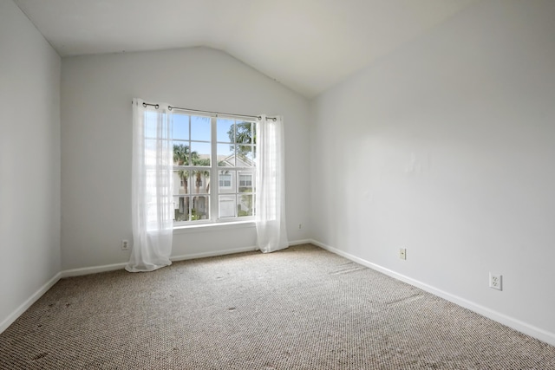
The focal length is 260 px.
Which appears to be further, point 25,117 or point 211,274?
point 211,274

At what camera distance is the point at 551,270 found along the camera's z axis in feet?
5.76

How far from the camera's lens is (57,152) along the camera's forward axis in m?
2.89

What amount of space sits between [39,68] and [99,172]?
3.81 ft

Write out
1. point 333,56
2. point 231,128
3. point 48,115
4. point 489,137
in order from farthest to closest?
point 231,128, point 333,56, point 48,115, point 489,137

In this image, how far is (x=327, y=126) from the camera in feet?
13.2

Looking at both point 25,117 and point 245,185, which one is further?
point 245,185

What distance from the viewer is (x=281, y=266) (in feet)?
10.9

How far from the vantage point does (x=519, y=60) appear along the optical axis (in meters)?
1.88

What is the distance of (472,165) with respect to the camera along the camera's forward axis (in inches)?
85.7

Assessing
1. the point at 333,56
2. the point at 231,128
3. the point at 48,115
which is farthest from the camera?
the point at 231,128

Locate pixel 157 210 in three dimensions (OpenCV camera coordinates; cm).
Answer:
(-152, 32, 329)

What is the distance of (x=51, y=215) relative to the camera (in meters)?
2.76

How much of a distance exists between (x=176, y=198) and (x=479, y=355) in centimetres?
347

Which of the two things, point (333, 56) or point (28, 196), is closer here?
point (28, 196)

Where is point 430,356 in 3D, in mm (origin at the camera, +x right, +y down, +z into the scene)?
(951, 1067, 1616)

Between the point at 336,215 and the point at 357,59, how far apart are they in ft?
6.88

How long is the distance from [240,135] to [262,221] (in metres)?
1.37

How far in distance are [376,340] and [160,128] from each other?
3.22 meters

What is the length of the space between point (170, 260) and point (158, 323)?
1538mm

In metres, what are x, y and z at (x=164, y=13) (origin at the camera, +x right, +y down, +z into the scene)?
(-1.14, -1.73, 2.62)

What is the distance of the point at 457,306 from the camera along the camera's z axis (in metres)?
2.26

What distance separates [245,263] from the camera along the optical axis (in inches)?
135
